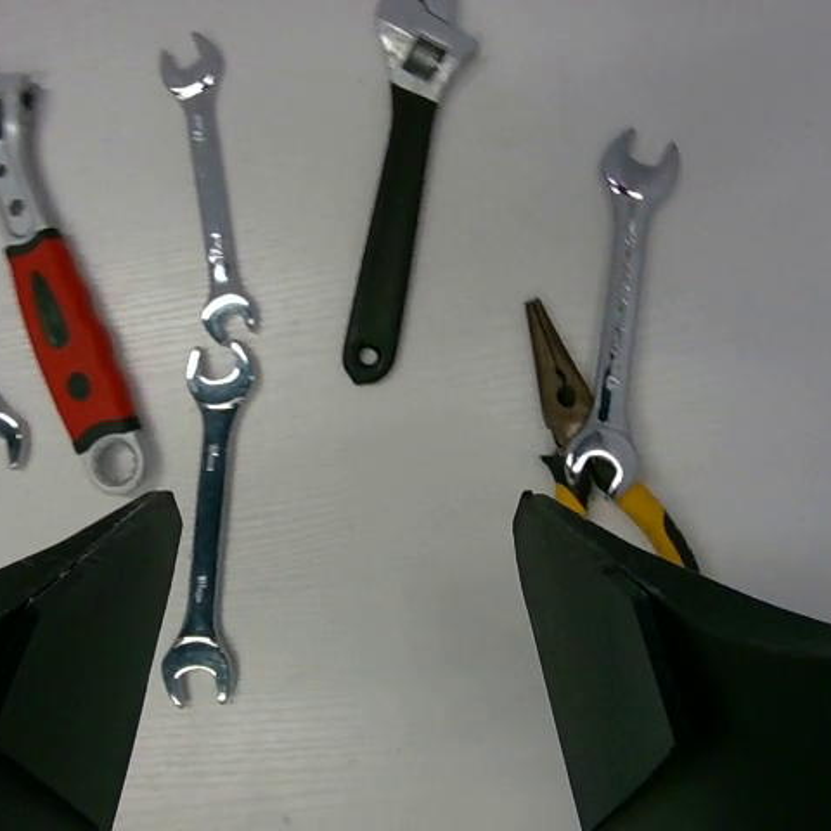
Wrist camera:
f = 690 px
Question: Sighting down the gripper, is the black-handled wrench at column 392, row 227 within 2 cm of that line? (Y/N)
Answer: N

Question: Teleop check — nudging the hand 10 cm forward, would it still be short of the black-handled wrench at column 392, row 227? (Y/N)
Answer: Y

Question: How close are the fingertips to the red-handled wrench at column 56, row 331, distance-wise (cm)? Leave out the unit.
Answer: 22.4

